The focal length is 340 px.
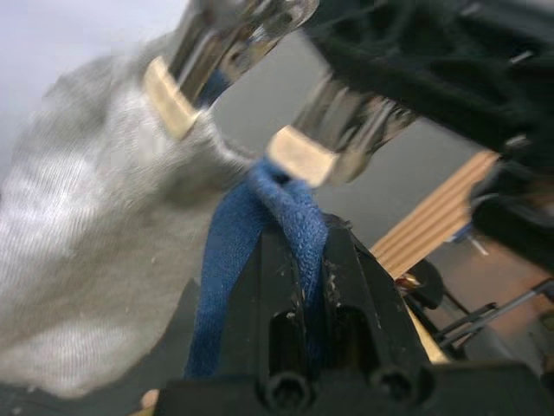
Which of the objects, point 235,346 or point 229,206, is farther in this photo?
point 229,206

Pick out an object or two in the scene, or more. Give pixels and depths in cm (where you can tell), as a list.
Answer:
- metal clip (317, 152): 8.8 cm
- light grey sock (95, 252)

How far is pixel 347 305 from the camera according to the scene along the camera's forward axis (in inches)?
2.52

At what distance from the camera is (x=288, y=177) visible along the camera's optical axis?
9.6 centimetres

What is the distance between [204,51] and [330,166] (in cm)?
4.4

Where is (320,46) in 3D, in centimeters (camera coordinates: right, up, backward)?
(0.9, 3.5, -7.4)

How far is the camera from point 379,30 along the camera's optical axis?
6.7 cm

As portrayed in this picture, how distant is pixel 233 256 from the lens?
97mm

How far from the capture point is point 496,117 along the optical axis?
0.200ft

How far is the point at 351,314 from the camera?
0.064 meters

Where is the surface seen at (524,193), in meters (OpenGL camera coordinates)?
(0.046, 0.003, -0.064)

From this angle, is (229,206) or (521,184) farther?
(229,206)

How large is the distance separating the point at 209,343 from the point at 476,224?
0.224ft

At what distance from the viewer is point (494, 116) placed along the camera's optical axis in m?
0.061

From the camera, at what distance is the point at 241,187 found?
0.340 ft

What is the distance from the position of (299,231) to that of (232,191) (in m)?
0.035

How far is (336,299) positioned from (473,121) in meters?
0.042
